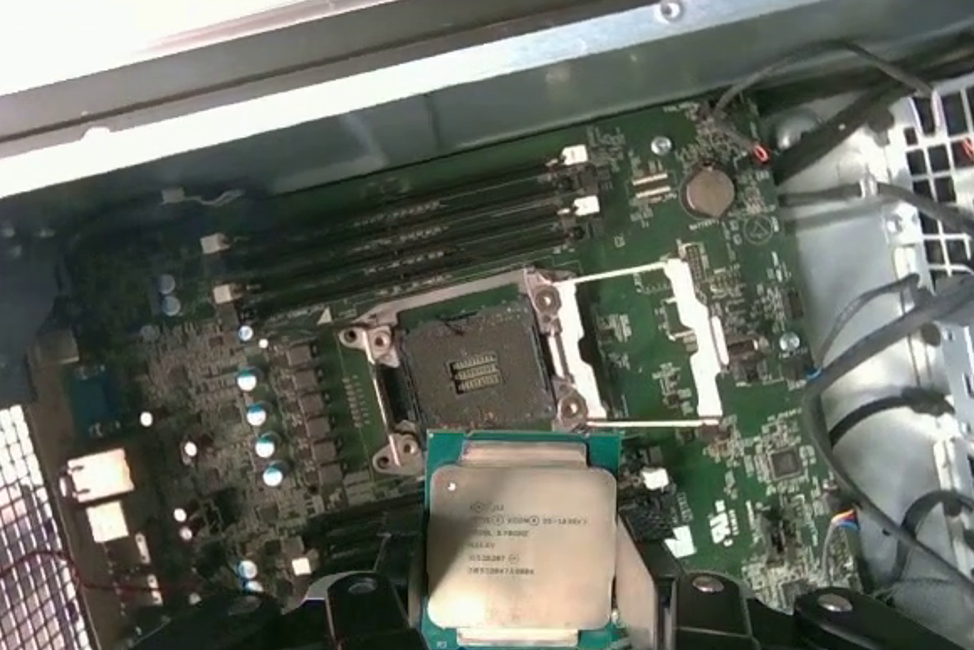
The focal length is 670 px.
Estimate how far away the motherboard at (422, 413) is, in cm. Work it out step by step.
Physical span: about 30.6 cm
Edges: (67, 480), (807, 342)
Span in the image = sqrt((807 - 67)^2 + (480 - 342)^2) = 753 px
Depth = focal length * physical span / span in the image = 670 * 30.6 / 753 = 27.2 cm
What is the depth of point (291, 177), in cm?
26.0
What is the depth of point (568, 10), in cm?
13.0
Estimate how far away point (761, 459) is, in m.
0.290
